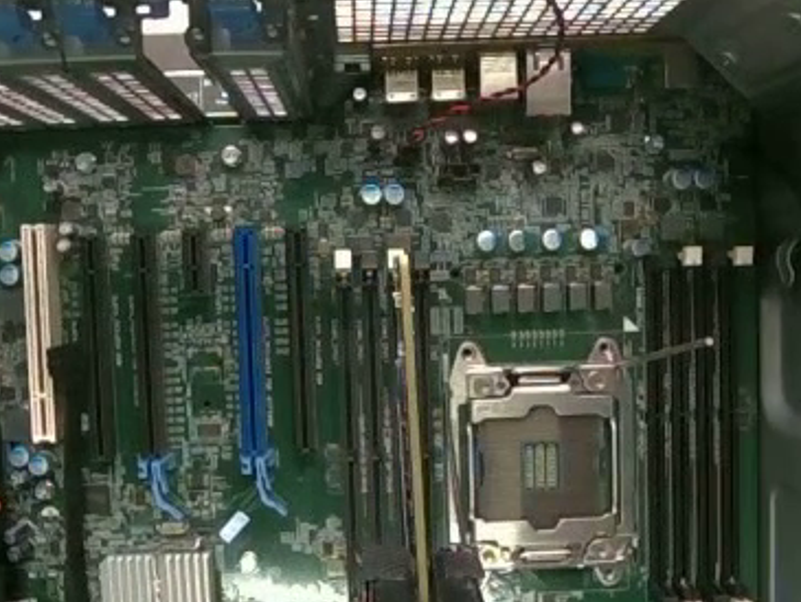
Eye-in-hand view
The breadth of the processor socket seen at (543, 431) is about 7cm.
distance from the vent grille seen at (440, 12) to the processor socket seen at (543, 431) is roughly 17cm
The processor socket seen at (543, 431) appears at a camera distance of 35cm.
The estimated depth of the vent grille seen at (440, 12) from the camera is 28cm.
